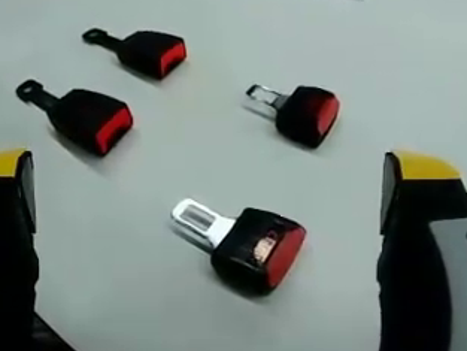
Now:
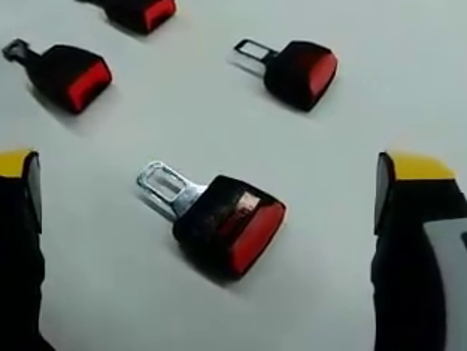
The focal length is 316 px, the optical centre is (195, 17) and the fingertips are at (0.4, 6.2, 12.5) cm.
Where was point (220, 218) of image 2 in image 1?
[252, 245]
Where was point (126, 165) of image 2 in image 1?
[156, 202]
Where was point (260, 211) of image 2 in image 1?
[286, 236]
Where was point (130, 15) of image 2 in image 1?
[144, 61]
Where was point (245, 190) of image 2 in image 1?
[272, 219]
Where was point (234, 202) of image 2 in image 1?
[264, 230]
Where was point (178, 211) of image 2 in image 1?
[213, 242]
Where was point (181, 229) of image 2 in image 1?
[218, 257]
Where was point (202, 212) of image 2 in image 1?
[235, 241]
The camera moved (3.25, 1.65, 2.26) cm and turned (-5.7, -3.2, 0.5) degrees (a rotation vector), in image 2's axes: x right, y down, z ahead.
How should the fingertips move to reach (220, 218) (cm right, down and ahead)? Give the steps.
In image 1: (252, 245)
Lens distortion: too large to triangulate
Estimated depth ≈ 13.8 cm
Right of the camera ≈ 1.3 cm
Down from the camera ≈ 10.3 cm
From the fingertips = (right, down, depth) - fingertips = (1.3, 10.3, 13.8) - (0.4, 6.2, 12.5) = (0.9, 4.1, 1.3) cm
Is that point where the fingertips would close? no
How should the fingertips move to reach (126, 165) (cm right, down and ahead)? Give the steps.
In image 1: (156, 202)
Lens distortion: noticeable, but triangulation still works here
With the camera's turn undone = (156, 202) rotated by (5.7, 3.2, -0.5) degrees = (177, 161)
Parallax in x = 177 - 126 = 51 px
Pixels from centre = 177 - 195 = -18 px
Depth = (focal length · move right - pixels from centre · move ahead) / parallax = (316 · 3.25 - (-18) · 2.26) / 51 = (1027 - (-40.68)) / 51 = 1067.68 / 51 = 20.9 cm
Right of the camera ≈ -5.1 cm
Down from the camera ≈ 10.7 cm
From the fingertips = (right, down, depth) - fingertips = (-5.1, 10.7, 20.9) - (0.4, 6.2, 12.5) = (-5.5, 4.5, 8.4) cm
Is that point where the fingertips would close? no
